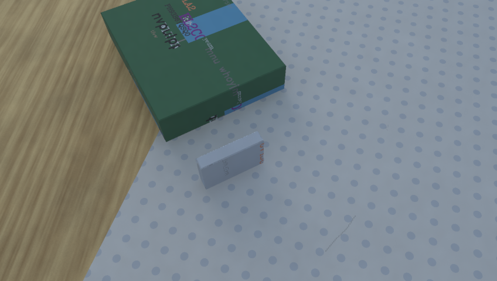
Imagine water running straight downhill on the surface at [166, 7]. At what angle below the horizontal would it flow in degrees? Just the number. 0
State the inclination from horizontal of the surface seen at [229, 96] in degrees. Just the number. 90
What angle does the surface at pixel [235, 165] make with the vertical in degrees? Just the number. 0
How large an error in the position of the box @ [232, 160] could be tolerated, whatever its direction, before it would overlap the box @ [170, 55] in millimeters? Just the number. 49
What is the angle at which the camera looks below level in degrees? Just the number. 57
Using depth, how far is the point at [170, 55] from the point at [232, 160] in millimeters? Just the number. 126
